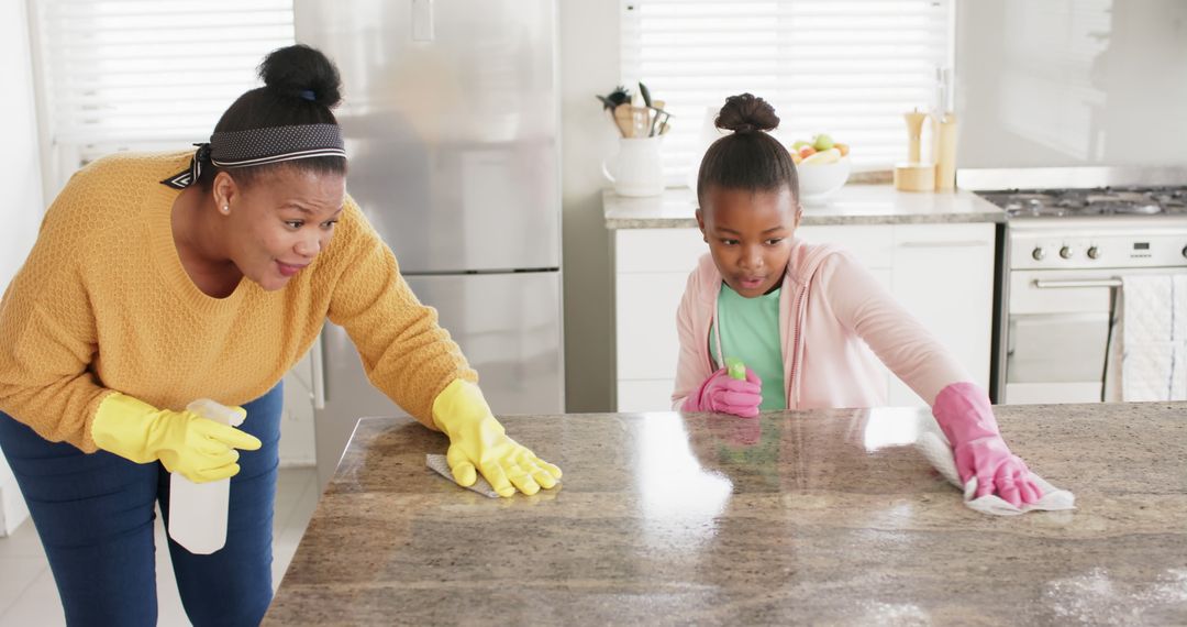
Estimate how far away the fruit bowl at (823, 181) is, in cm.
331.6
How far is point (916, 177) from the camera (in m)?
3.615
